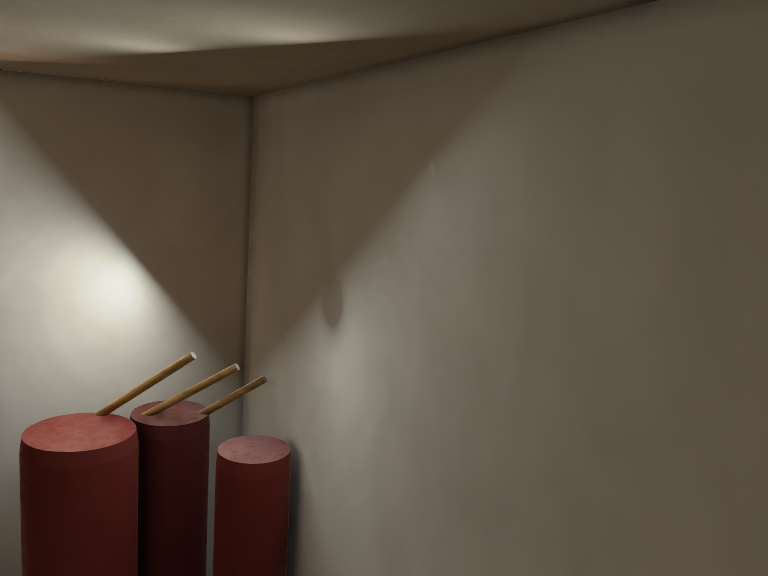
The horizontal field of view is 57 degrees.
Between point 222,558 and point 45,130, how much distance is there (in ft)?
5.089

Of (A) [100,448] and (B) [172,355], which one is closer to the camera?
(A) [100,448]

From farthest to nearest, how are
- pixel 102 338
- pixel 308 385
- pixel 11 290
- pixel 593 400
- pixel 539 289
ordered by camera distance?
pixel 102 338
pixel 11 290
pixel 308 385
pixel 539 289
pixel 593 400

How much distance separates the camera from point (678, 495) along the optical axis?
897 mm

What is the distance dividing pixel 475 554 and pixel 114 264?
1815 mm

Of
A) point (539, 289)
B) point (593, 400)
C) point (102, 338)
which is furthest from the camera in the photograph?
point (102, 338)

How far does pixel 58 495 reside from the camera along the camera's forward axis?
2.150 m

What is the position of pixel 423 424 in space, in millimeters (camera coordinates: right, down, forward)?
(85, 292, 1505)

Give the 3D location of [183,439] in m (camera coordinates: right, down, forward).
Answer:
(-0.690, 0.521, 2.419)

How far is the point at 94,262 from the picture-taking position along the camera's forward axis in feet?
8.391

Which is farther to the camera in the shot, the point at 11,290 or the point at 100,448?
the point at 11,290

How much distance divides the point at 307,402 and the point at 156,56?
107.6 centimetres

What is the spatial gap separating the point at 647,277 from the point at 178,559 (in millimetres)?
2125

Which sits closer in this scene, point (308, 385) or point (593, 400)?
point (593, 400)

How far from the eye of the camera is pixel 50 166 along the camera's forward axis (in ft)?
8.008

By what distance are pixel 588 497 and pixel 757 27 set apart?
0.667 m

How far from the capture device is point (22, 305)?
2.481 m

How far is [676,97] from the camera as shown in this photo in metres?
0.892

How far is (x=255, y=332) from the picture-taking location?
2.713 meters

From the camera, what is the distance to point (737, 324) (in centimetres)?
81.7

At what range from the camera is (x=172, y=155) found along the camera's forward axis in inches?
102.63

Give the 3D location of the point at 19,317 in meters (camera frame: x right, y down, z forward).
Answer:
(-1.287, 0.104, 2.484)

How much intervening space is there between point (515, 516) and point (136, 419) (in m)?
1.634
